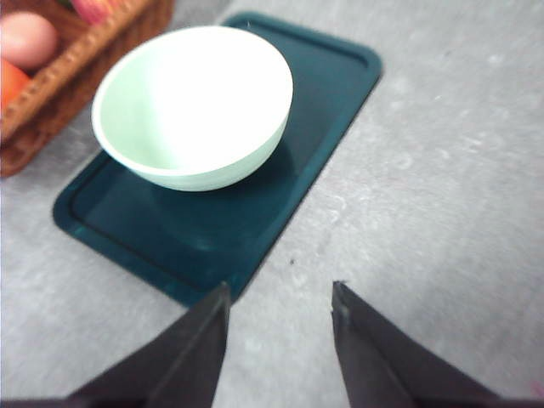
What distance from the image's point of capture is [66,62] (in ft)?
0.946

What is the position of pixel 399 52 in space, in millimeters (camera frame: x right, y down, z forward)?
(110, -137, 352)

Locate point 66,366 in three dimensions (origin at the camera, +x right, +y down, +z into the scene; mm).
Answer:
(-132, 102, 240)

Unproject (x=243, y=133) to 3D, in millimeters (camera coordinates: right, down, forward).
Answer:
(-28, -55, 303)

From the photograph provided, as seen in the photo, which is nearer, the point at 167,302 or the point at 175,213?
the point at 167,302

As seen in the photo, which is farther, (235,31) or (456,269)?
(235,31)

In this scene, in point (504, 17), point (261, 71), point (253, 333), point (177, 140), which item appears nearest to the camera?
point (253, 333)

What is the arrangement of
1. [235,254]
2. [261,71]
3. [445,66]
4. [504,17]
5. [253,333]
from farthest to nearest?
1. [504,17]
2. [445,66]
3. [261,71]
4. [235,254]
5. [253,333]

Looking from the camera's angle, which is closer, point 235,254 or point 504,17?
point 235,254

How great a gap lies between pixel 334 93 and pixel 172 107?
5.29 inches

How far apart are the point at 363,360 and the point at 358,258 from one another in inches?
6.83

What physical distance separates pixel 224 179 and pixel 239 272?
0.203ft

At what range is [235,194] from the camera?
288 millimetres

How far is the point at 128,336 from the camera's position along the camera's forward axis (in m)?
0.246

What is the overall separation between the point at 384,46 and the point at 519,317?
252 millimetres

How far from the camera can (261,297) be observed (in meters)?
0.252

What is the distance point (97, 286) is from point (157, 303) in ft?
0.150

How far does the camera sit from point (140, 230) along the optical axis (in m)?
0.279

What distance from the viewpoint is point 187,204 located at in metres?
0.287

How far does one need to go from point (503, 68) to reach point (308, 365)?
29.5 cm

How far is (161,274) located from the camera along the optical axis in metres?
0.256

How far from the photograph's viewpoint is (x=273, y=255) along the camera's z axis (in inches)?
10.46

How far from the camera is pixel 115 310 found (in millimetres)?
255
